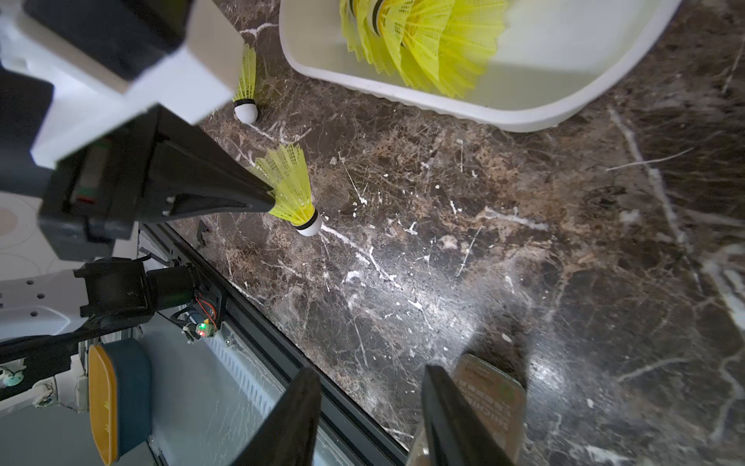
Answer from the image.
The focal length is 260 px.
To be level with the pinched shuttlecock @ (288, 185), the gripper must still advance 14 cm.
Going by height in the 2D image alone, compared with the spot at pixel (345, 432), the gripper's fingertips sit higher.
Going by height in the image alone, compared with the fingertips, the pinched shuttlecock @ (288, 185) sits higher.
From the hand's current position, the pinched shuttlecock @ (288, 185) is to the left.
